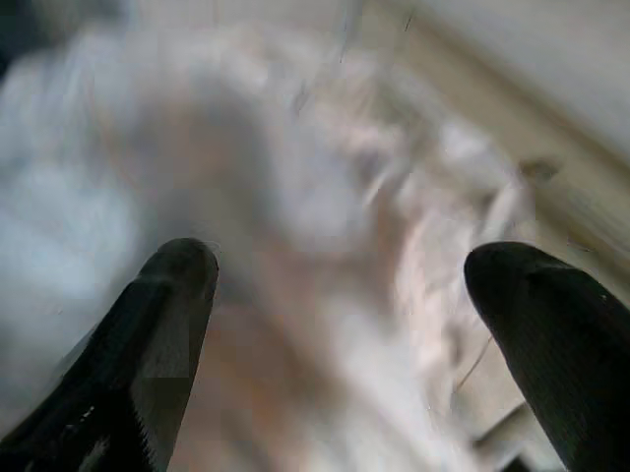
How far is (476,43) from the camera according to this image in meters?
0.335

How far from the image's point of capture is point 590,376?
2.45 inches

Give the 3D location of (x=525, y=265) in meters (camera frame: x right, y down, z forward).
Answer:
(0.045, 0.007, 0.082)

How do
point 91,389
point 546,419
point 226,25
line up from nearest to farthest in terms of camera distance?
point 91,389
point 546,419
point 226,25

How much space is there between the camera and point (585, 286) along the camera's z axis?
0.069m

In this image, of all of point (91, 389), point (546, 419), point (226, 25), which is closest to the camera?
point (91, 389)

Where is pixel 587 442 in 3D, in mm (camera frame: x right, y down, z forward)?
(47, 35, 66)

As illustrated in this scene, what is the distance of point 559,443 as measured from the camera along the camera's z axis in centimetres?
7.2

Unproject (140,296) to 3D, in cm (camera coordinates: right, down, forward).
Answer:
(-3.0, 1.1, 6.9)

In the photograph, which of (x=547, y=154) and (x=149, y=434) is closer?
(x=149, y=434)

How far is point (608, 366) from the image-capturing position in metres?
0.059

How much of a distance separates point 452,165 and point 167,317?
241mm

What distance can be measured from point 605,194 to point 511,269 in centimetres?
29.1

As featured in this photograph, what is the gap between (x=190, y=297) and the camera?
80 mm

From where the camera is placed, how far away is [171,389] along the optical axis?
72 mm

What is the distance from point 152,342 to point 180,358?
0.049ft

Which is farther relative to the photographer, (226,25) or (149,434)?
(226,25)

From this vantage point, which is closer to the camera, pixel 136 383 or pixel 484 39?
pixel 136 383

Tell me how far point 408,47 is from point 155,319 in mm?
406

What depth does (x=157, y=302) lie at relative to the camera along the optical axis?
0.223ft

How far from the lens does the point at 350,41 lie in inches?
16.97

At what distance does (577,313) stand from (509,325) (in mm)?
22
